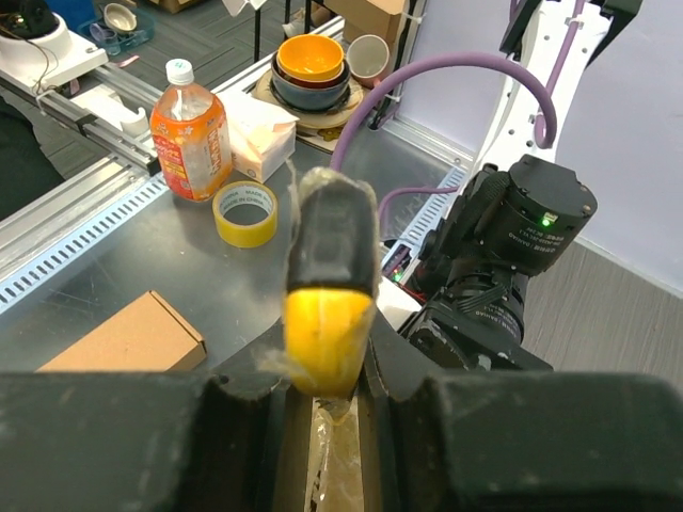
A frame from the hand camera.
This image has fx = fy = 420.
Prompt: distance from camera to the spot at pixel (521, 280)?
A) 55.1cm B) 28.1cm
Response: B

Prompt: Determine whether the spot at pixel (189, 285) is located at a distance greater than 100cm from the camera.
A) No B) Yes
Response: A

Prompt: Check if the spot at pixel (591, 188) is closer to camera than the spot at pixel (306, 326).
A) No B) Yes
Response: A

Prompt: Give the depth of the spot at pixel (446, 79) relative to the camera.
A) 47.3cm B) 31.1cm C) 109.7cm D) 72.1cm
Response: D

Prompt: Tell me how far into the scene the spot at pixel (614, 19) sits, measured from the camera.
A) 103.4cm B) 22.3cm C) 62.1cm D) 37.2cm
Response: D

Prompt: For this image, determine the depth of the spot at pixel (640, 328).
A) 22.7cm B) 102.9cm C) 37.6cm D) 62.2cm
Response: D

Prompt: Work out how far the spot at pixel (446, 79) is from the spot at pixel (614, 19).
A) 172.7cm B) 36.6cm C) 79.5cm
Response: B

